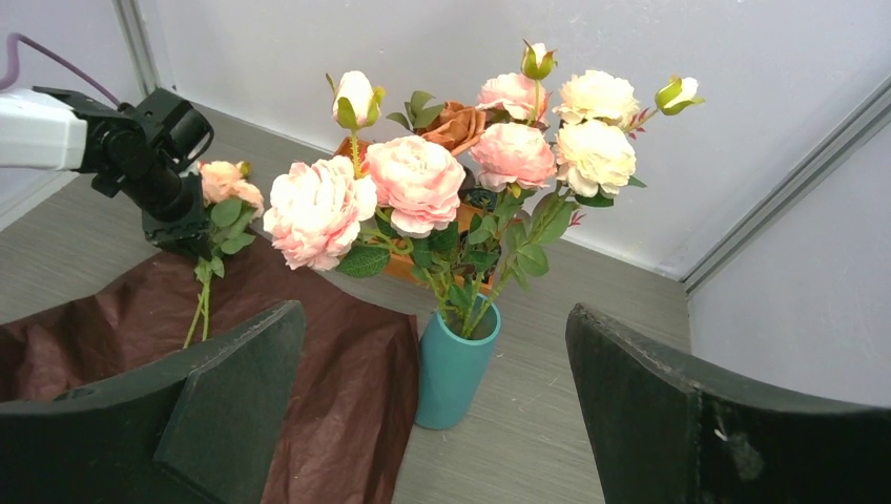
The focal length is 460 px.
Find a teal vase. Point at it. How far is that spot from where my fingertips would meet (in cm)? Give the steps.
Where the fingertips would meet: at (430, 312), depth ≈ 14.9 cm
Teal vase: at (456, 357), depth ≈ 48.3 cm
Forward = object depth − fingertip depth = 48.3 − 14.9 = 33.4 cm
Right of the fingertips ≈ 2.1 cm
Down from the fingertips ≈ 8.8 cm
Total distance = √(forward² + right² + down²) = √(33.4² + 2.1² + 8.8²) = 34.6 cm
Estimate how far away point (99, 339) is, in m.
0.582
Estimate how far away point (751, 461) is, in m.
0.061
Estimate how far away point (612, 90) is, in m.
0.392
